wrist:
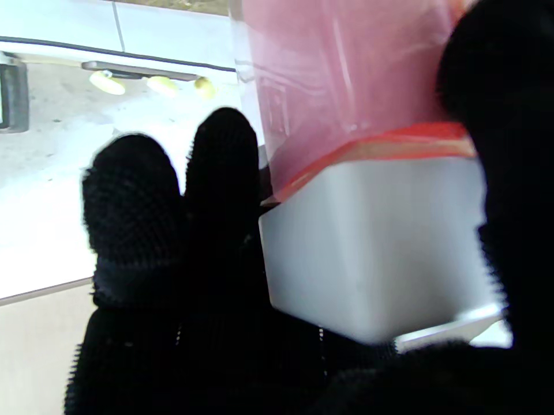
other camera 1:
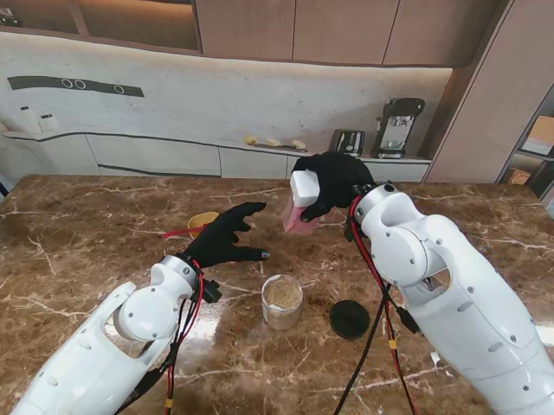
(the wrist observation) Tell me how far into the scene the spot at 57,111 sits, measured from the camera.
45.1 cm.
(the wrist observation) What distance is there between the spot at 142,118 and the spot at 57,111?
11.0 cm.
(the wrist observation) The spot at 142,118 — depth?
51.3 cm.
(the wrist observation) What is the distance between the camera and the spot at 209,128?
9.3 cm.
